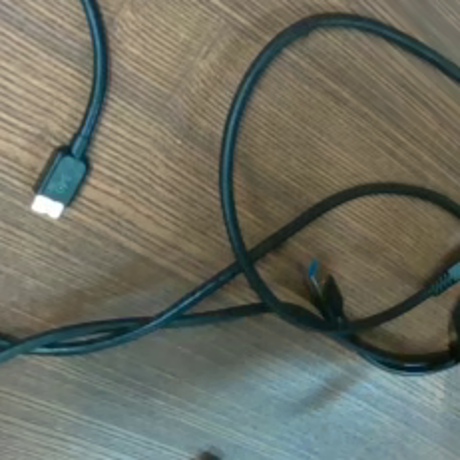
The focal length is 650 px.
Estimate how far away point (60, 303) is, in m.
0.276
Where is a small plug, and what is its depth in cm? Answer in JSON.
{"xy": [66, 172], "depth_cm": 25.7}
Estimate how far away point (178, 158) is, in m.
0.276
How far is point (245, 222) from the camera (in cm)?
29.7
